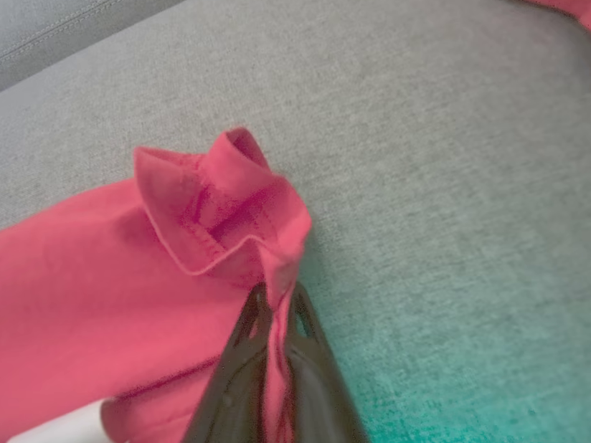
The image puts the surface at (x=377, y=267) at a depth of 4.0 inches.
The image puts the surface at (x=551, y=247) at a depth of 3.8 inches.
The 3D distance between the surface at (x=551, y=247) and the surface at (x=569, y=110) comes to 2.0 inches.
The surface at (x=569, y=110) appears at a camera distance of 4.7 inches.
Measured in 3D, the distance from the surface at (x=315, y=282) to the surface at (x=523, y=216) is 2.4 inches.
